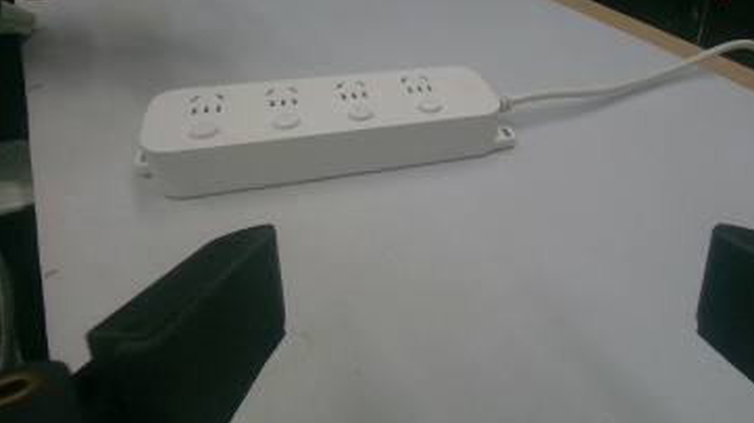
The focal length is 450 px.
I'm curious how long the power strip @ (238, 136) is. Report lengths in cm.
My estimate is 20.0 cm.
